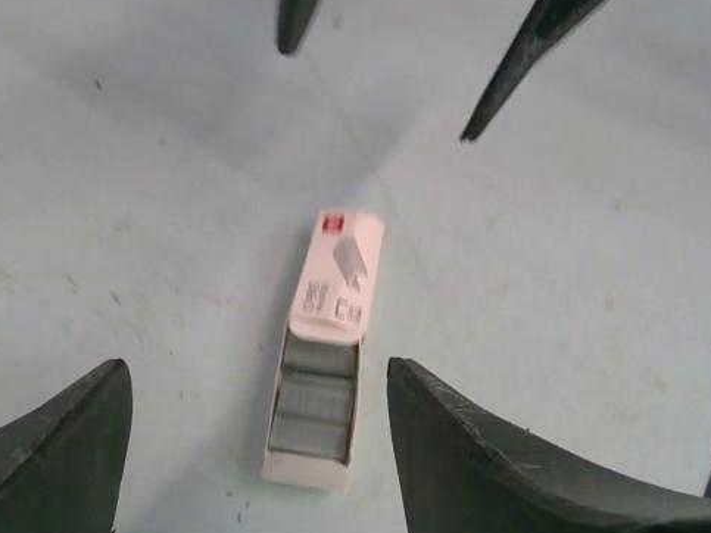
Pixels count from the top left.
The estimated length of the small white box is eleven centimetres.
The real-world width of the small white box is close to three centimetres.
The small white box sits twenty-two centimetres from the camera.
